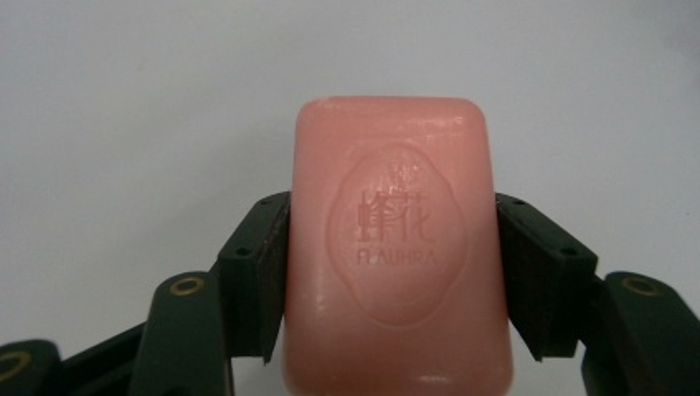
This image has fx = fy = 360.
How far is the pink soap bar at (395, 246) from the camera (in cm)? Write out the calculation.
Actual size ≈ 4.8 cm
Edge pixels: (289, 246), (497, 246)
Size in pixels = 497 - 289 = 208 px
Distance from the camera = focal length · actual size / size in pixels = 360 · 4.8 / 208 = 8.3 cm
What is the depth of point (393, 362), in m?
0.07
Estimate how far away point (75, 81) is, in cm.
16.2
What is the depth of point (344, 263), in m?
0.08
